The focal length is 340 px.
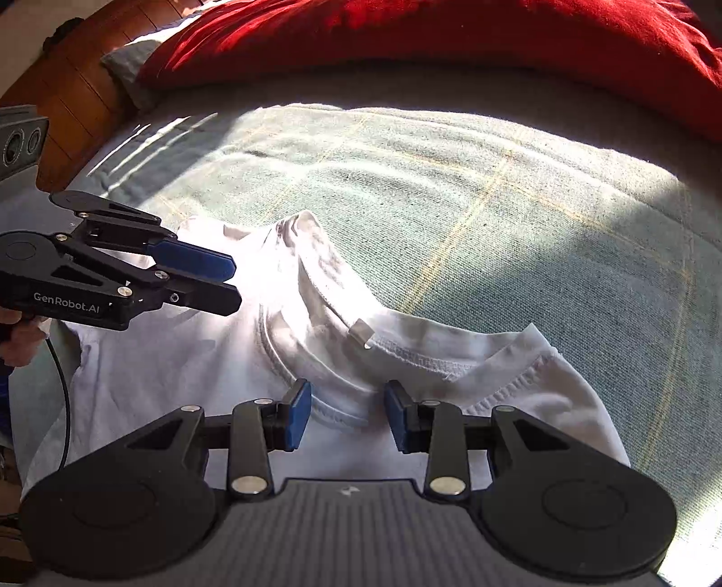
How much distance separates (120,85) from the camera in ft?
2.921

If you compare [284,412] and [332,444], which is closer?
[284,412]

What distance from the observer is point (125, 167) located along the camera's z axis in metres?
0.567

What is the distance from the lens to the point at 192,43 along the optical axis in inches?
25.25

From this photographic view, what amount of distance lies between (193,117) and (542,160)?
25.42 inches

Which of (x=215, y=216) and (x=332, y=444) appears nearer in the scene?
(x=332, y=444)

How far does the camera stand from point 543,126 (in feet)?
0.744

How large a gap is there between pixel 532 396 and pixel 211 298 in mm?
168

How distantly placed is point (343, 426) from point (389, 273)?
3.79 inches

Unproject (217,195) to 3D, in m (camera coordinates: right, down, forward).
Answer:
(-0.145, -0.125, 0.331)

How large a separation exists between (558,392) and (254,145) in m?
0.396

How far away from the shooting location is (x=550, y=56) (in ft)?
0.734

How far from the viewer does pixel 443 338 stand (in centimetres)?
14.9

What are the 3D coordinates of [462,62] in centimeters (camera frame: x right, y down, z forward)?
(13.2, -29.2, 30.1)

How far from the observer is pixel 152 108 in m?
0.859

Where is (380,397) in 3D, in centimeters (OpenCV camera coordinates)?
(1.3, 3.8, 14.5)

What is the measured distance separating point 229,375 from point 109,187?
630mm

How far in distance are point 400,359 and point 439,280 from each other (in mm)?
64

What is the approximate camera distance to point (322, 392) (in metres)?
0.154

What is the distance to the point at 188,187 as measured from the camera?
1.223 feet

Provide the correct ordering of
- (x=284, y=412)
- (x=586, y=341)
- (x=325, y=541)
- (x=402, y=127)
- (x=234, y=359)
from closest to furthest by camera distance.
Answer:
(x=325, y=541) < (x=284, y=412) < (x=586, y=341) < (x=234, y=359) < (x=402, y=127)

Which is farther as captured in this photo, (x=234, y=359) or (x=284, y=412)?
(x=234, y=359)

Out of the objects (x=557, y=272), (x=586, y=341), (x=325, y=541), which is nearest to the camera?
(x=325, y=541)
